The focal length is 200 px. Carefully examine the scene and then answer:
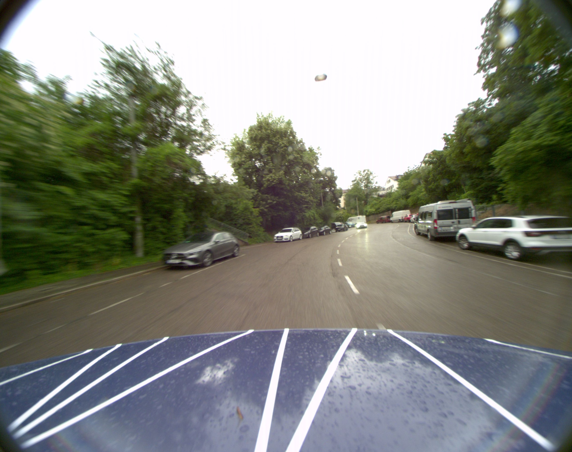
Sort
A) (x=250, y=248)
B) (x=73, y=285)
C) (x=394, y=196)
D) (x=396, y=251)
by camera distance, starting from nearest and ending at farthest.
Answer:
(x=73, y=285) < (x=396, y=251) < (x=250, y=248) < (x=394, y=196)

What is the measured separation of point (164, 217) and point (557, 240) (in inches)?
702

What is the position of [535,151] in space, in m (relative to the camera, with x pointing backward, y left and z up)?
(-7.59, -9.36, 2.88)

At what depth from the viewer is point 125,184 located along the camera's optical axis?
998 cm

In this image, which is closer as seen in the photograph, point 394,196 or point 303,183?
point 303,183

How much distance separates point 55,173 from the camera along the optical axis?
23.7 feet

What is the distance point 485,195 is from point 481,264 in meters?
9.30

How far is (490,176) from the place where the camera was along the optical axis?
12664mm

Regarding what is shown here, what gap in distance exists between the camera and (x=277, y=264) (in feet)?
29.2

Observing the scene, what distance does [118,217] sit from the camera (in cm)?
898

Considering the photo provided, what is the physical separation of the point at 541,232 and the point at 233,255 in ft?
39.4

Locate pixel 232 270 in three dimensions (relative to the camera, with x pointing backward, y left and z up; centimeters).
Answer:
(-801, 217, -167)

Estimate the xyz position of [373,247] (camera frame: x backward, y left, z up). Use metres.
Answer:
(-12.81, -5.47, -1.23)

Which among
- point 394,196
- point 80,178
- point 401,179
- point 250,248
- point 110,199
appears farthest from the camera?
point 401,179

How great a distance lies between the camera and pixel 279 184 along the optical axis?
22902mm

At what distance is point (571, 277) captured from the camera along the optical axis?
5431 mm

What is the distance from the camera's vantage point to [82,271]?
24.5 feet

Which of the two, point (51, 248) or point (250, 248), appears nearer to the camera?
point (51, 248)

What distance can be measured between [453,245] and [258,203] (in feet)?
59.9

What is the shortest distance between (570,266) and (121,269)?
53.5 ft

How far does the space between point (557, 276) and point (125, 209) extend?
15569 millimetres

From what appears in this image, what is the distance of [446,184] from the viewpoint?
83.9 feet

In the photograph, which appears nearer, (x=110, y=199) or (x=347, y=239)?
(x=110, y=199)
